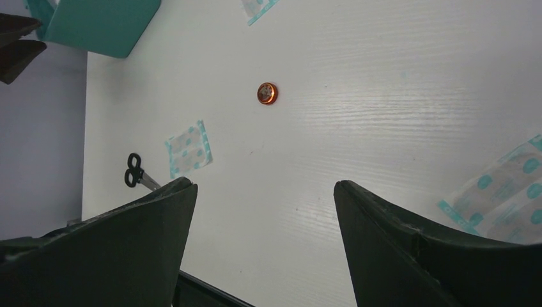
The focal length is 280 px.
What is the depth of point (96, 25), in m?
0.437
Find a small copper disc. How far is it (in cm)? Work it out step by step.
Pixel: (268, 92)
Edge pixels: (267, 82), (267, 104)
Size in pixels = 104 - 82 = 22 px
Actual size: about 2.6 cm
Depth = focal length * actual size / size in pixels = 280 * 2.6 / 22 = 33.1 cm
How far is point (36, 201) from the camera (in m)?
0.581
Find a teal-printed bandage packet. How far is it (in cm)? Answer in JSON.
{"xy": [188, 149], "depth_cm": 41.3}
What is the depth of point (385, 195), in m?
0.262
